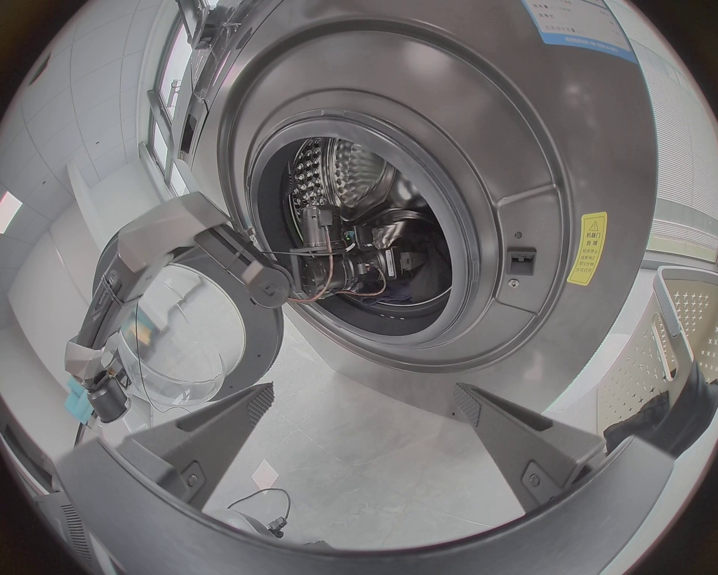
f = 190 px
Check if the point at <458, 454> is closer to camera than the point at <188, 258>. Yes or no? No.
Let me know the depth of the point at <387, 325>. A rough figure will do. 320 millimeters.
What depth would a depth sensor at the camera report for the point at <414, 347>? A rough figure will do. 268 millimeters.
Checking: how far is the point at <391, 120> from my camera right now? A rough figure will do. 105 millimeters.
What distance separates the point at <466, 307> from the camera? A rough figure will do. 173 millimeters.
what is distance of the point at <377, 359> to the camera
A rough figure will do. 363 millimeters.
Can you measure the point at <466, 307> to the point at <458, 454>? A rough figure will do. 422 millimeters.
